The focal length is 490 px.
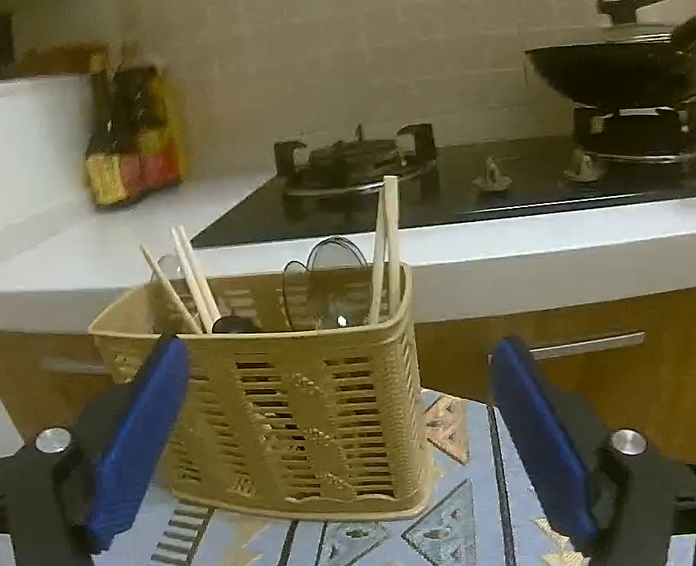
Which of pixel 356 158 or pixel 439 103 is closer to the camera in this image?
pixel 356 158

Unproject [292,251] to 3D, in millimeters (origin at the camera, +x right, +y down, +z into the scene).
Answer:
(-49, -27, 426)

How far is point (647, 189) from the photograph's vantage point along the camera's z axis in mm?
415

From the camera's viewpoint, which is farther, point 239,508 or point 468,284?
point 468,284

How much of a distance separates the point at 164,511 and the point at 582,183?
482 millimetres

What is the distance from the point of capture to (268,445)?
10.35 inches

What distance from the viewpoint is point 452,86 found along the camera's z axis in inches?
33.02

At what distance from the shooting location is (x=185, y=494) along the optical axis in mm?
314

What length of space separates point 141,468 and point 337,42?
0.89 m

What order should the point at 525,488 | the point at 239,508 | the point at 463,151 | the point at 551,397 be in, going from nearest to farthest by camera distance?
1. the point at 551,397
2. the point at 525,488
3. the point at 239,508
4. the point at 463,151

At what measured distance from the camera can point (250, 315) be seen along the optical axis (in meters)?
0.31

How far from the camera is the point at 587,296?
0.35m

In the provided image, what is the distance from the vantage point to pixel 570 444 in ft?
0.26

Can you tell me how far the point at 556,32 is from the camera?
765mm

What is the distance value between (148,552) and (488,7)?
0.93 meters

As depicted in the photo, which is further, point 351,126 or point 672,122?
point 351,126

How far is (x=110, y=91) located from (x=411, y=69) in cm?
55.3

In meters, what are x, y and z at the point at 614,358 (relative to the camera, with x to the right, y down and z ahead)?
(0.237, 0.074, 0.388)

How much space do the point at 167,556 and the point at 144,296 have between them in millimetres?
178

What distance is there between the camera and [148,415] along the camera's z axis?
9.3cm

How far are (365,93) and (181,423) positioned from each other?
29.54 inches

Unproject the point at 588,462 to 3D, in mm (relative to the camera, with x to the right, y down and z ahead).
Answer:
(42, 33, 74)

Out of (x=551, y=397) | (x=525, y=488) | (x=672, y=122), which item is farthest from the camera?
(x=672, y=122)
